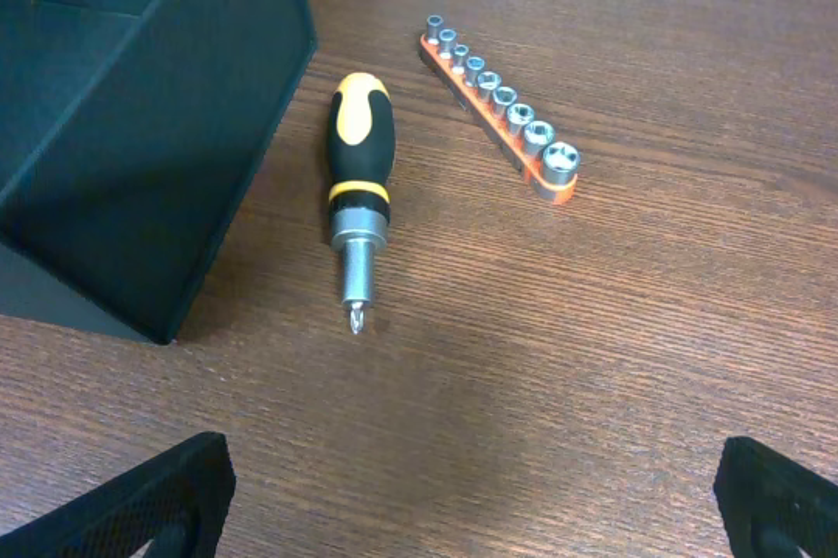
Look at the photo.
What's the distance from my viewpoint to the yellow-black screwdriver?
A: 0.39 m
B: 0.20 m
B

Distance, the socket rail near (498,103) to the yellow-black screwdriver near (359,171)?
A: 0.05 m
B: 0.08 m
B

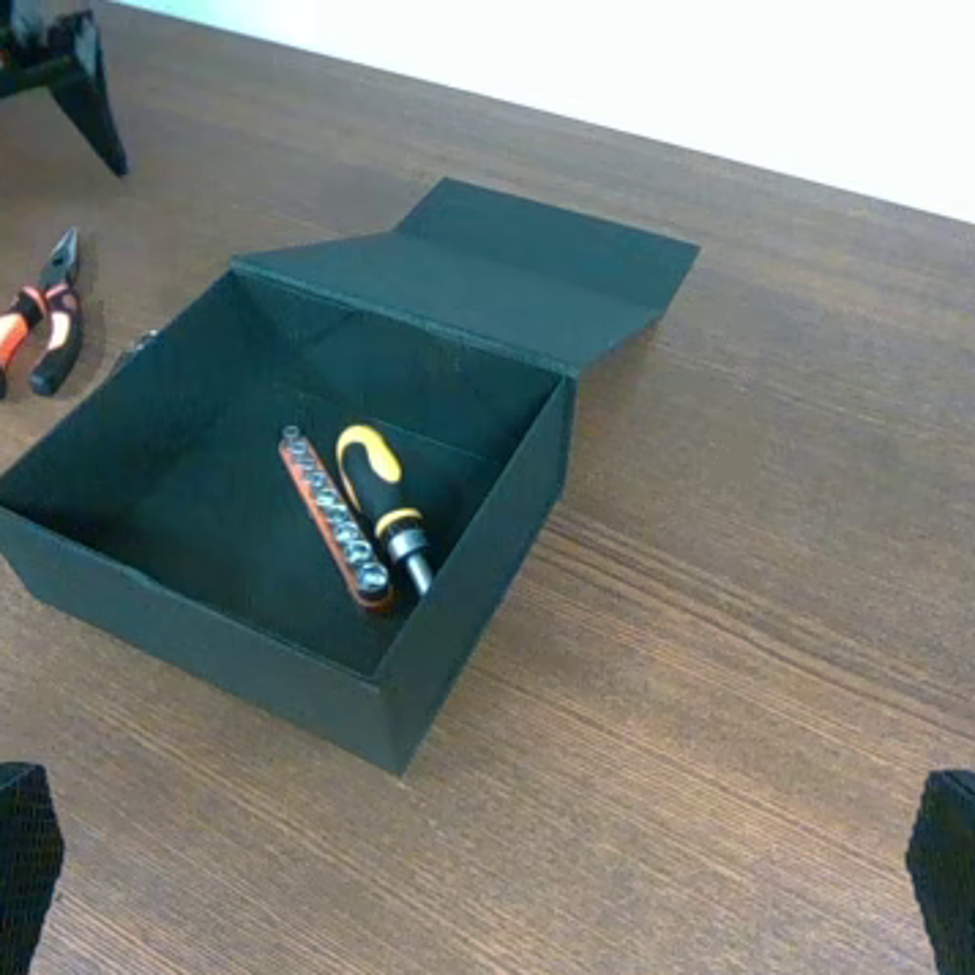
What's the distance from my viewpoint to the container?
A: 0.34 m
B: 0.67 m
C: 1.35 m
A

